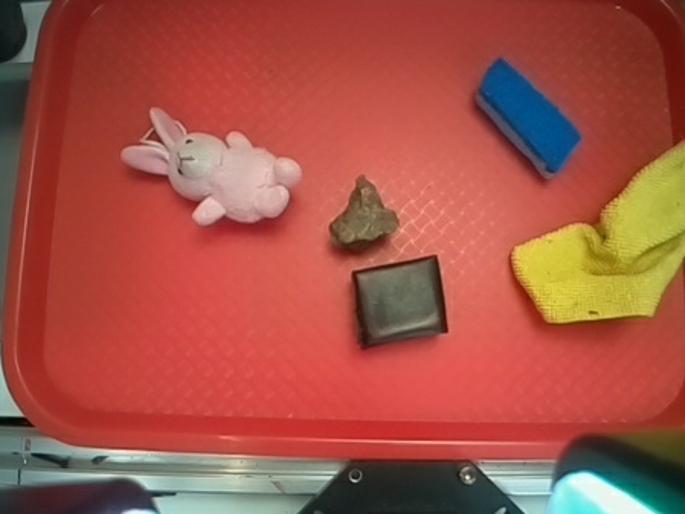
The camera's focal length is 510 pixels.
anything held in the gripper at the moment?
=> no, nothing
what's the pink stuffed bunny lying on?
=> the red tray
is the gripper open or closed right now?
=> open
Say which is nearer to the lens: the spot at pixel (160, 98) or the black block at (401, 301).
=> black block at (401, 301)
